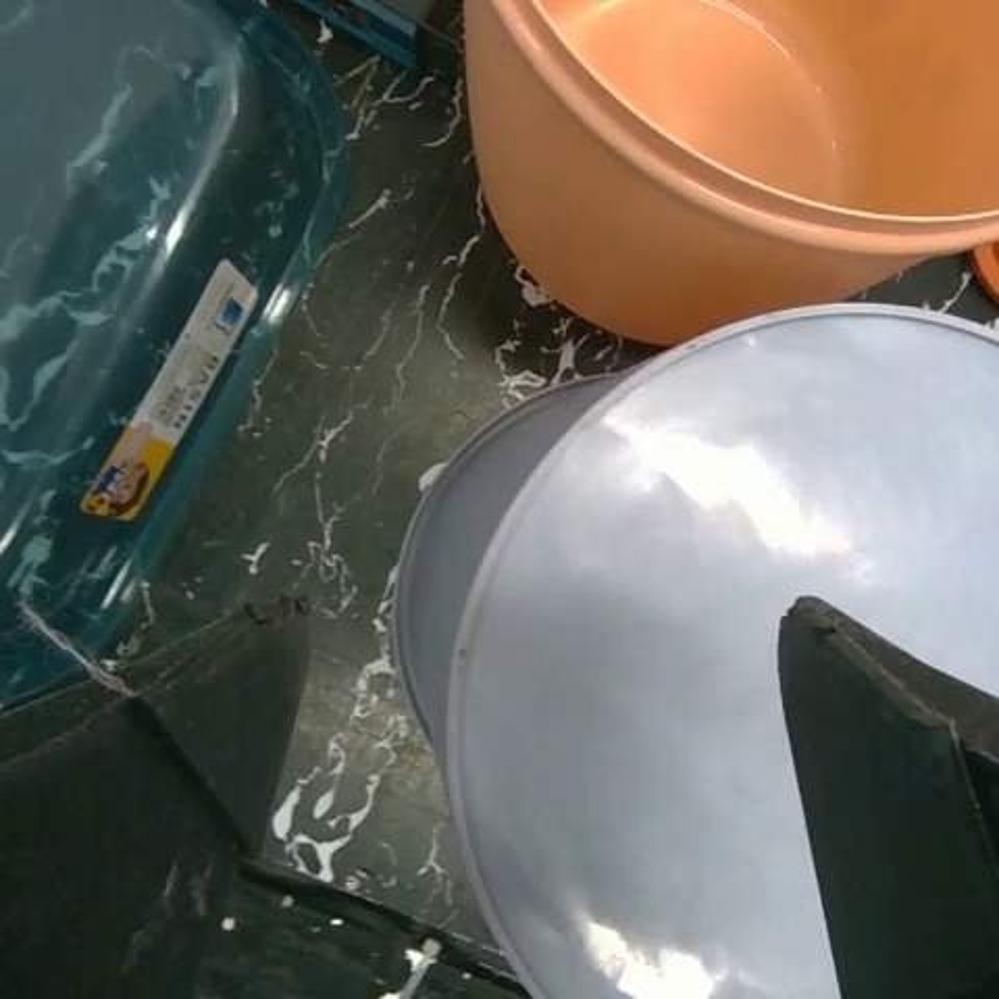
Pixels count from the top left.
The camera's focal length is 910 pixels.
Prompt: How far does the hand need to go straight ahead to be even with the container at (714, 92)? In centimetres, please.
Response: 39.9 centimetres forward.

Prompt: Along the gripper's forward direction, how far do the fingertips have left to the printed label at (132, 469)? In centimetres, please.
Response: Looks like 19.1 centimetres.

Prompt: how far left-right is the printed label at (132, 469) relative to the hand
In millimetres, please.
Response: Something like 191 millimetres to the left.

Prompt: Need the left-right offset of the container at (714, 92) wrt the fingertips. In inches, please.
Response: From here, 3.3 inches to the right.

